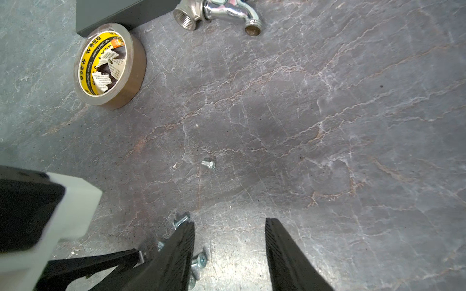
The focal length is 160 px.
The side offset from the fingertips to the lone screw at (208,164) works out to 0.023 m to the left.
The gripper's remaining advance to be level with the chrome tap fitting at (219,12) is 0.145 m.
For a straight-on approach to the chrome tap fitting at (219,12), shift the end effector 0.012 m to the left and 0.123 m up.
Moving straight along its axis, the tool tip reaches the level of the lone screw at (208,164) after 0.075 m.
